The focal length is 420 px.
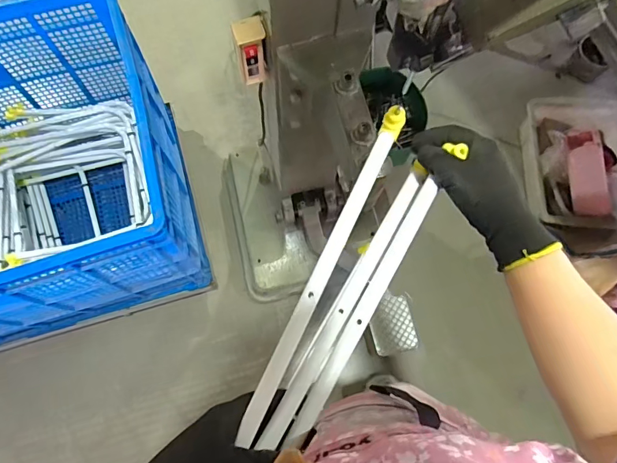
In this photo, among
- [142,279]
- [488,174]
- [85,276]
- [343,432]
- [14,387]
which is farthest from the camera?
[14,387]

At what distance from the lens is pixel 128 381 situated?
129.9 cm

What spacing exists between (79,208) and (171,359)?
58.8cm

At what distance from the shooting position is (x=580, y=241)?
147.1 centimetres

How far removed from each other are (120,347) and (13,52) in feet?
2.94

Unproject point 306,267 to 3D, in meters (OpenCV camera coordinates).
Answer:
(-0.010, 0.115, 1.343)

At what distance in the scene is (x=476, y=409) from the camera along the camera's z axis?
1385mm

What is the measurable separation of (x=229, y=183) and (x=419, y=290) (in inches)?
30.01

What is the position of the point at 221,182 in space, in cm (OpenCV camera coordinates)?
(-31.2, -17.7, 149.8)

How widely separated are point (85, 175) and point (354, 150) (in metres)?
1.09

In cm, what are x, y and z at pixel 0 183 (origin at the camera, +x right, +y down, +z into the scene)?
(-88.9, -13.8, 116.9)

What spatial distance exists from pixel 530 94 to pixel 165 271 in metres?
1.49

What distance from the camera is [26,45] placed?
1.10 metres

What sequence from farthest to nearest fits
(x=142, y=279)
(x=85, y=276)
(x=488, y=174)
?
1. (x=142, y=279)
2. (x=85, y=276)
3. (x=488, y=174)

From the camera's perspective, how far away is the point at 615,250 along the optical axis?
1338mm

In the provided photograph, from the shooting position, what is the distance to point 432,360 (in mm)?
1478

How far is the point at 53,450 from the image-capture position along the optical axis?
122.4cm

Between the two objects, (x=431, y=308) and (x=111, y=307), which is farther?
(x=431, y=308)

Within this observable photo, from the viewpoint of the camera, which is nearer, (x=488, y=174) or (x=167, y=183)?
(x=488, y=174)

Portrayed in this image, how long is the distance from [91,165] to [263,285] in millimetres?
680

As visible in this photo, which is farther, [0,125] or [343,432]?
[0,125]

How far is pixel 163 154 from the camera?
98.0cm

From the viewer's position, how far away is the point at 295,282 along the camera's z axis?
4.417ft
